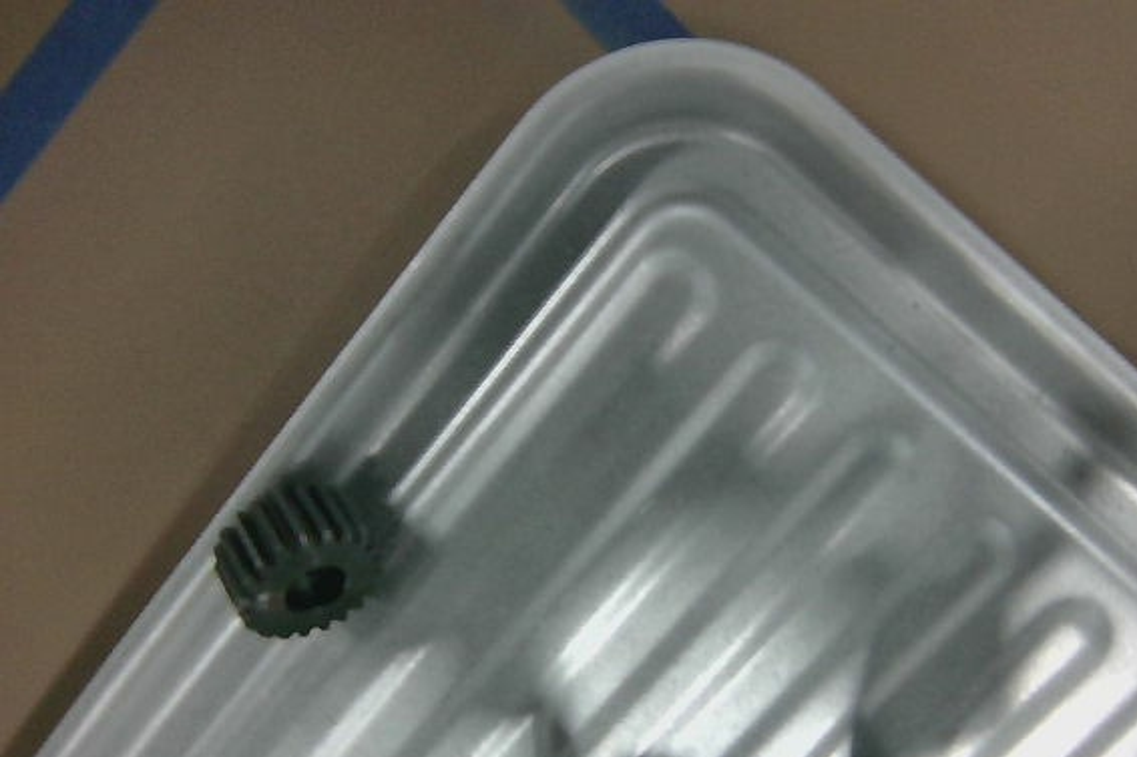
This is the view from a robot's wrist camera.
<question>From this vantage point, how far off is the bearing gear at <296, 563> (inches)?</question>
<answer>5.0in.</answer>
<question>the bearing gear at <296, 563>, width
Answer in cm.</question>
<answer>2.1cm.</answer>
